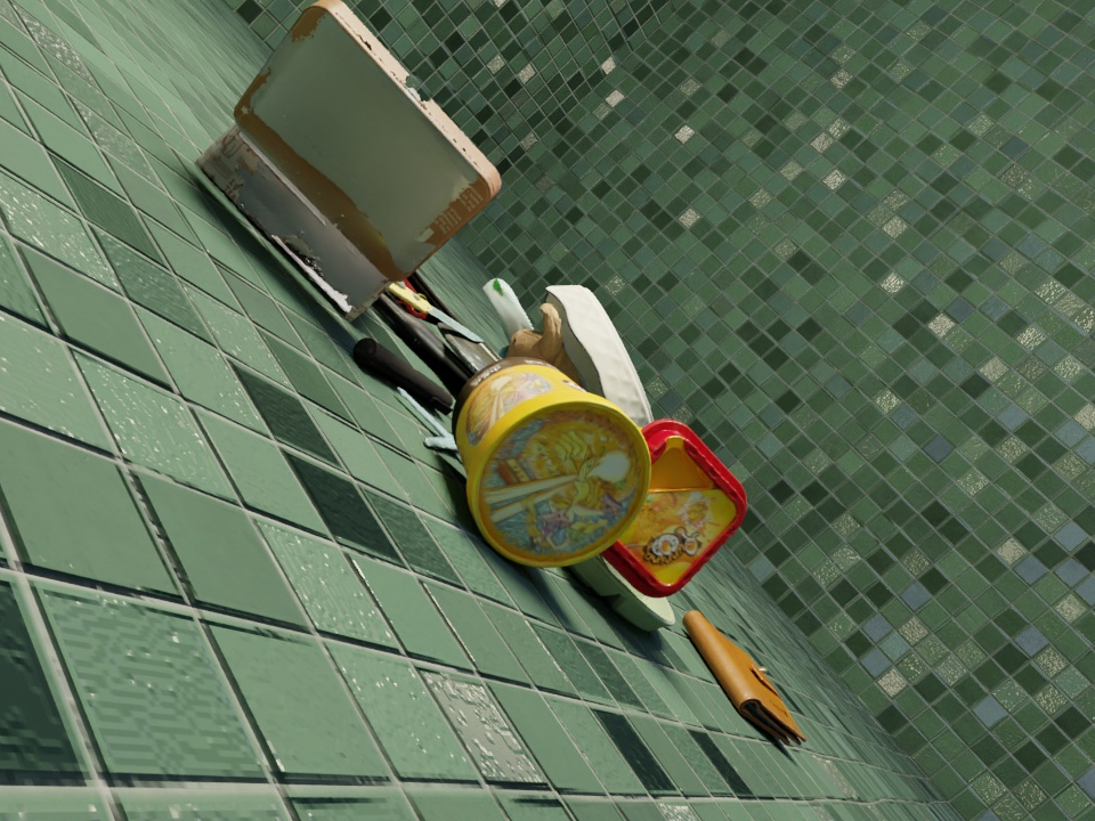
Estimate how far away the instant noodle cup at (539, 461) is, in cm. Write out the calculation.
Edge pixels: (538, 359), (538, 567)
Actual span across the line of sight ≈ 13.9 cm
Apparent span = 567 − 359 = 208 px
Focal length ≈ 1050 px
Distance = focal length × actual span ÷ apparent span = 1050 × 13.9 ÷ 208 = 70.2 cm
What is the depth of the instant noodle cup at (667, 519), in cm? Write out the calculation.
Edge pixels: (712, 452), (608, 563)
Actual span across the line of sight ≈ 12.2 cm
Apparent span = √((712 − 608)² + (563 − 452)²) = 152 px
Distance = focal length × actual span ÷ apparent span = 1050 × 12.2 ÷ 152 = 84.3 cm
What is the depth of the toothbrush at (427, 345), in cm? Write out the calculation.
Edge pixels: (382, 296), (464, 383)
Actual span across the line of sight ≈ 11.4 cm
Apparent span = √((464 − 382)² + (383 − 296)²) = 120 px
Distance = focal length × actual span ÷ apparent span = 1050 × 11.4 ÷ 120 = 99.8 cm
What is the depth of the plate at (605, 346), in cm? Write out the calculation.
Edge pixels: (567, 284), (638, 425)
Actual span across the line of sight ≈ 17.2 cm
Apparent span = √((638 − 567)² + (425 − 284)²) = 158 px
Distance = focal length × actual span ÷ apparent span = 1050 × 17.2 ÷ 158 = 114.3 cm
